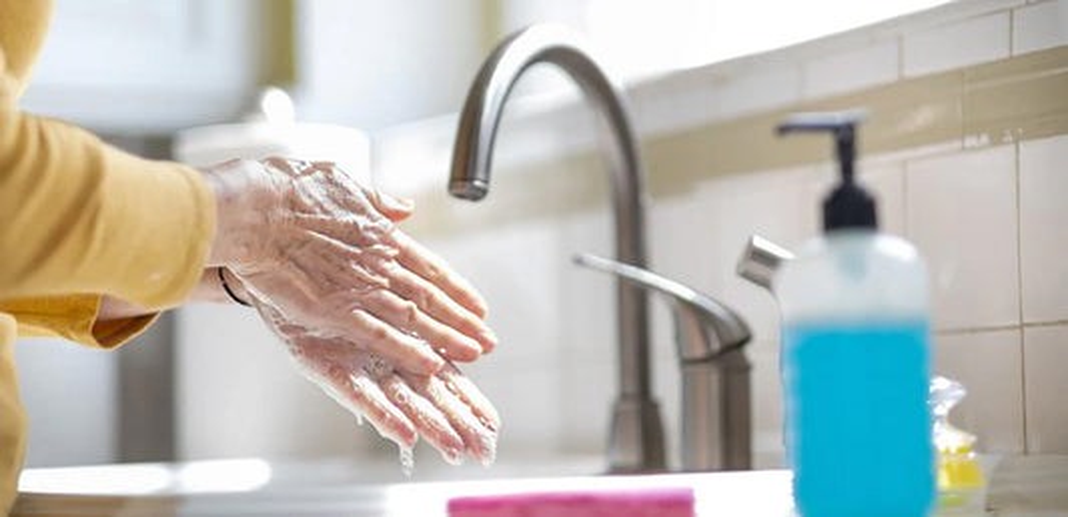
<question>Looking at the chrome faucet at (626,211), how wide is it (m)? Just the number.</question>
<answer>0.152</answer>
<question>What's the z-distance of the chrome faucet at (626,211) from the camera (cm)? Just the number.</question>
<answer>203.3</answer>
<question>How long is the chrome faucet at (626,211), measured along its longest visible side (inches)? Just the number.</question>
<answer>14.5</answer>
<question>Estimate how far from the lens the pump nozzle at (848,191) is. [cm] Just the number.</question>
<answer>121.2</answer>
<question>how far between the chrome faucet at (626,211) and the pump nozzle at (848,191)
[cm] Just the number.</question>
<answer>82.5</answer>
